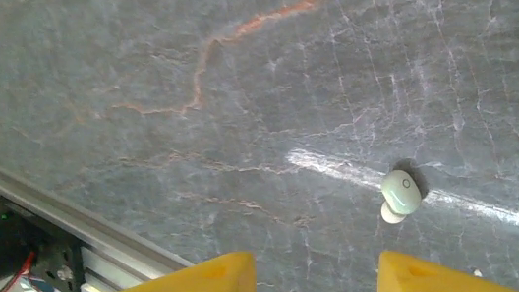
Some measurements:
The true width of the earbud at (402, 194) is 1.7 centimeters.
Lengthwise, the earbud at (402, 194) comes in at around 2.5 centimeters.
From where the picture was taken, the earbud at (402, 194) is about 17.7 centimeters away.
